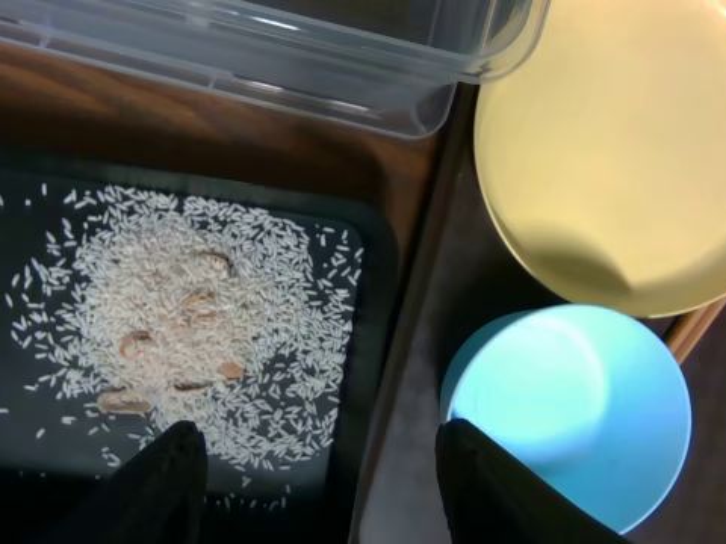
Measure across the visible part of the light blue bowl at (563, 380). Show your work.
Physical size ≈ 11.3 cm
Edges: (480, 331), (683, 463)
Size in pixels = √((683 - 480)² + (463 - 331)²) = 242 px
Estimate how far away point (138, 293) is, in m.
0.25
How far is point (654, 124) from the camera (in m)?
0.26
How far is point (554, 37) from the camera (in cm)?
25.5
